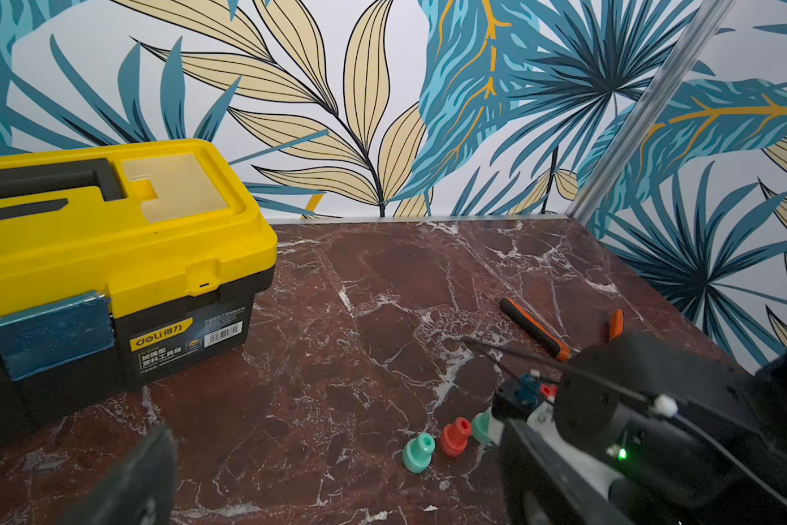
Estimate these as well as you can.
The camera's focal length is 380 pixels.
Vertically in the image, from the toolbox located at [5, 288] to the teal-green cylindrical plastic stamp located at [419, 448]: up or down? down
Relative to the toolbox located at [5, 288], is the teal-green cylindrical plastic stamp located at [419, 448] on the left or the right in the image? right
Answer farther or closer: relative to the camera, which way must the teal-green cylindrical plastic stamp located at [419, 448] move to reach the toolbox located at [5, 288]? closer
